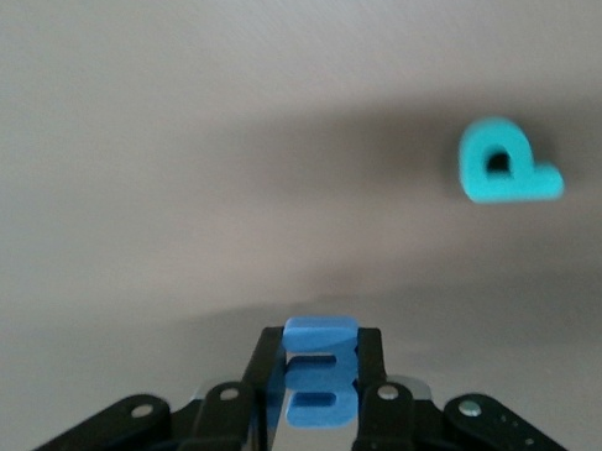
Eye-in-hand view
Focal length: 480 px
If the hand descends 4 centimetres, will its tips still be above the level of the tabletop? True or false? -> False.
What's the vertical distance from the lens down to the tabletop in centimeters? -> 16.0
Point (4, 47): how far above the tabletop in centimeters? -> 0.0
